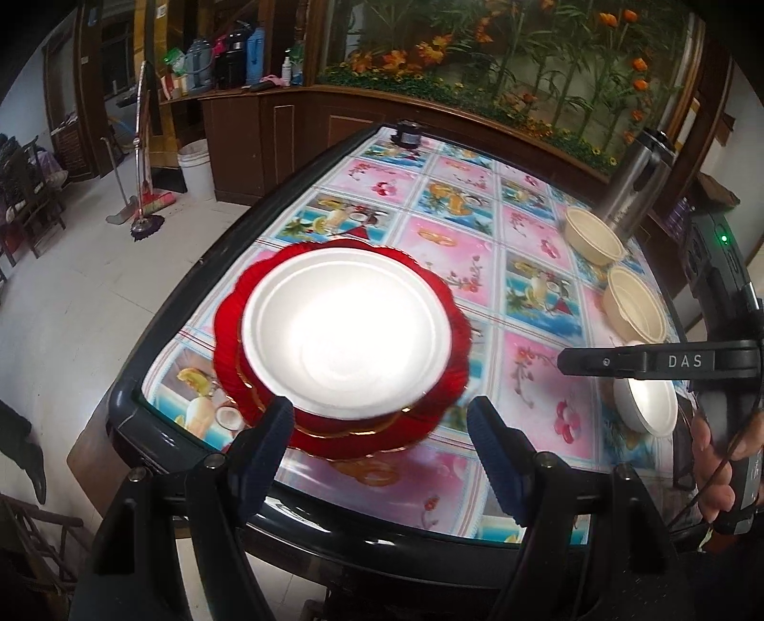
**If this photo were rotated 90 degrees clockwise, would the red plates at pixel [229, 305] end up nearer the top or bottom?**
Top

**To centre the red plates at pixel [229, 305] in a zoomed-in view, which direction should the view window pan, left or right?**
Left

